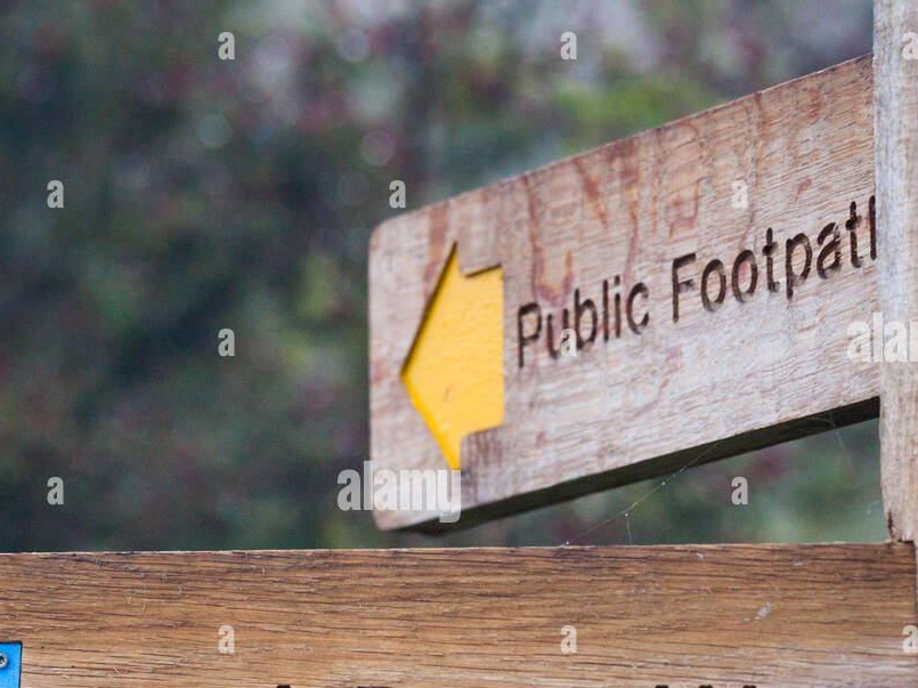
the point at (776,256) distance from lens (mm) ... 1162
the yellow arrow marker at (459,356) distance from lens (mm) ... 1343
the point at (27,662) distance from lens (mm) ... 1075
